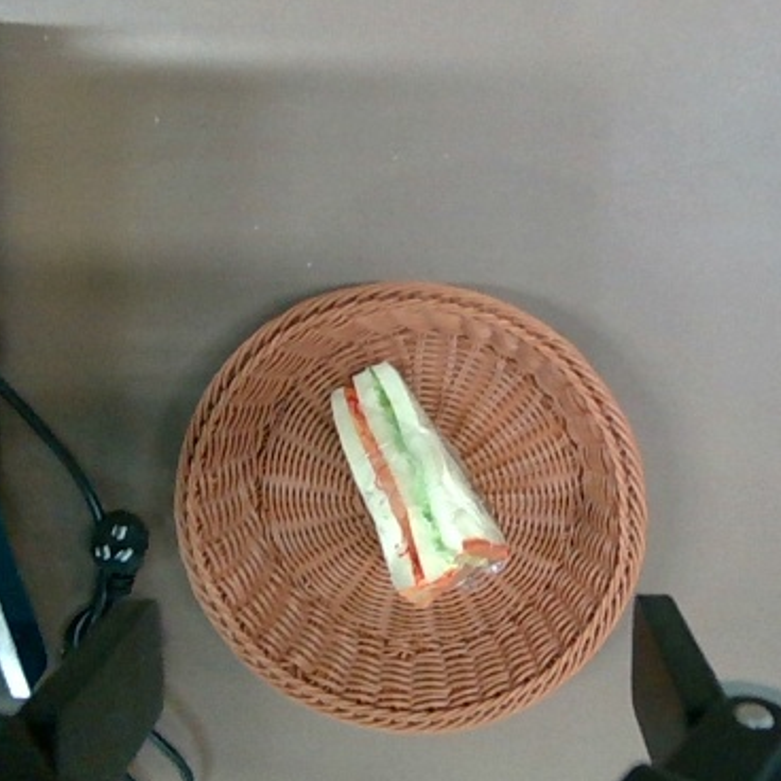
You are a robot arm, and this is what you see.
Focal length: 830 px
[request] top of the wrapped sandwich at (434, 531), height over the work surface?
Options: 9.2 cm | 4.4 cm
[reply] 9.2 cm
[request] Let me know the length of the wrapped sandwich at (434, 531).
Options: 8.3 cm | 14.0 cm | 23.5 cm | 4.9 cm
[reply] 14.0 cm
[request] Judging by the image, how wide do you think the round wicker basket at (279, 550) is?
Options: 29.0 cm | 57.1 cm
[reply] 29.0 cm
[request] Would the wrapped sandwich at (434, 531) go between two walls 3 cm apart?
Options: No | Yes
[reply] No
